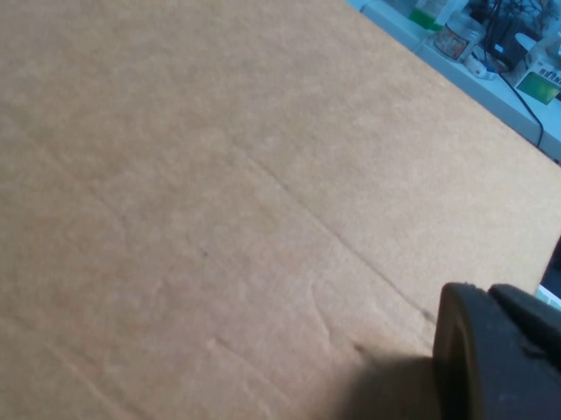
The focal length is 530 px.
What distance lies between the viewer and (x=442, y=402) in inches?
4.37

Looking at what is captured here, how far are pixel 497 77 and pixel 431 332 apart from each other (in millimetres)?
763

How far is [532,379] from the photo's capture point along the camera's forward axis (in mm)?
82

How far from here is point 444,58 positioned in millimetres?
782

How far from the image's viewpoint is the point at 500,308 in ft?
0.348

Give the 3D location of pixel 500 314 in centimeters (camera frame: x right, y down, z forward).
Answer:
(4.2, 1.9, 10.2)

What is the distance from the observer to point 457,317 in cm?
10.3

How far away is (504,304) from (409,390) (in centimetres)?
2.7

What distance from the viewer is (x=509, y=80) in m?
0.798

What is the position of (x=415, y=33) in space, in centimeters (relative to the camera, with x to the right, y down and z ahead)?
(20.1, -27.5, 81.1)

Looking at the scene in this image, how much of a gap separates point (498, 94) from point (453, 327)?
2.407ft

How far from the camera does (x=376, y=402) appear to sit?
108 mm

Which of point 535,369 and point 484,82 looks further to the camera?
point 484,82

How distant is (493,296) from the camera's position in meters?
0.114

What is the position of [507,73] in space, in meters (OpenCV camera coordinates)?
(0.336, -0.211, 0.801)

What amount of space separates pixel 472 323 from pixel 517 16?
813 millimetres

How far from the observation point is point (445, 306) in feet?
0.366

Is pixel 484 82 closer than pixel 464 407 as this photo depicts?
No

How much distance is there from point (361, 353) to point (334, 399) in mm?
13
